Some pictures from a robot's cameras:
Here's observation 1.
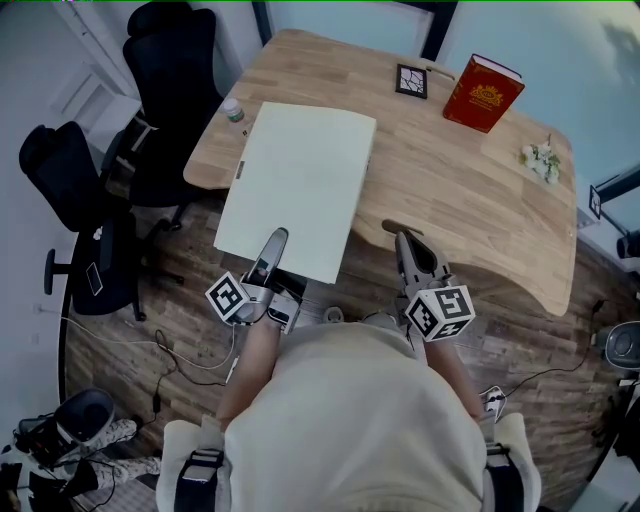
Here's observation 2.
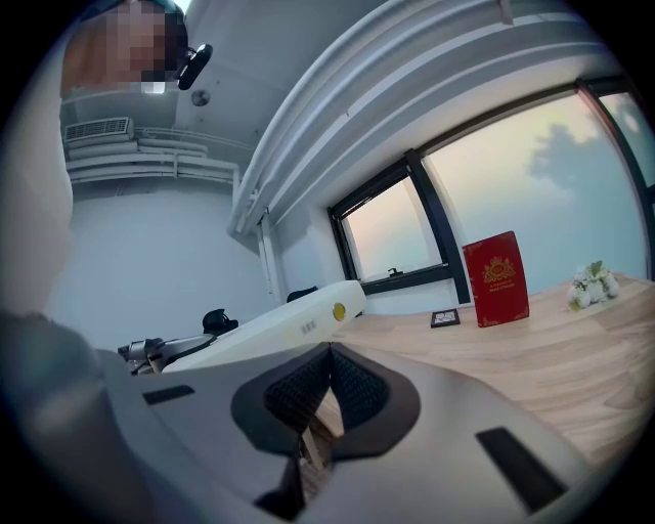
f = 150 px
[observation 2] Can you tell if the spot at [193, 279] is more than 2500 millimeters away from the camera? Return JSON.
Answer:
{"estimate": false}
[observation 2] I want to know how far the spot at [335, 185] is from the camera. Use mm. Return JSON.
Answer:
{"estimate_mm": 1168}
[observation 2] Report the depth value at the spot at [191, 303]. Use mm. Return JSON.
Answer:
{"estimate_mm": 1304}
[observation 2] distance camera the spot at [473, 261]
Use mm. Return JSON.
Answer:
{"estimate_mm": 368}
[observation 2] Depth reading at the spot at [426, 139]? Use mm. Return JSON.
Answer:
{"estimate_mm": 786}
